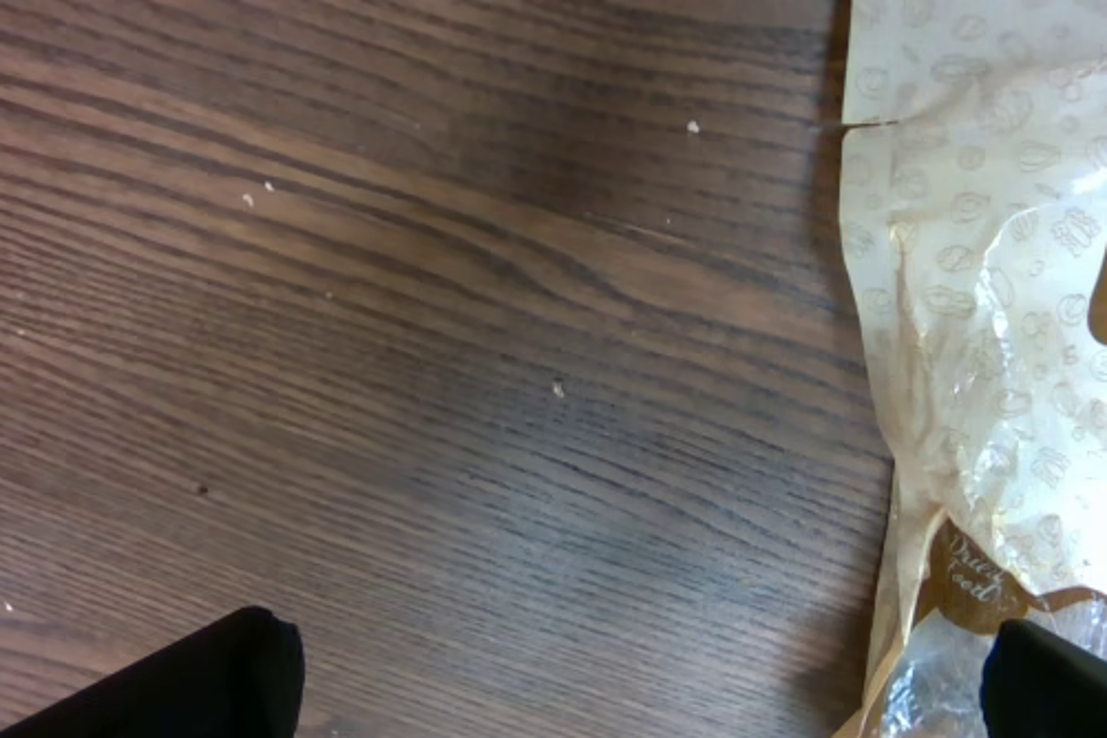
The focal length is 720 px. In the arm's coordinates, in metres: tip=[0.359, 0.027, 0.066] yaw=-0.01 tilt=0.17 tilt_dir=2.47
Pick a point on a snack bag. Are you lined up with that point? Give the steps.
Snack bag: pixel (1090, 191)
Where the gripper would land: (674, 438)
Error right in the image ≈ 0.065 m
Error up in the image ≈ 0.059 m
Image right, in the arm's axes = (cos(yaw), sin(yaw)) = (cos(-0.01), sin(-0.01)) = (1.000, -0.010)
Image up, in the arm's axes = (-sin(yaw), cos(yaw)) = (0.010, 1.000)
Move = error right × image right + error up × image up = 0.065 × (1.000, -0.010) + 0.059 × (0.010, 1.000) = (0.066, 0.058) m
New position = tip + move = (0.359, 0.027) + (0.066, 0.058) = (0.425, 0.085) m
Distance to move = √(0.066² + 0.058²) = 0.088 m
Lined up (within 0.02 m)? 0.088 ≥ 0.02, so no
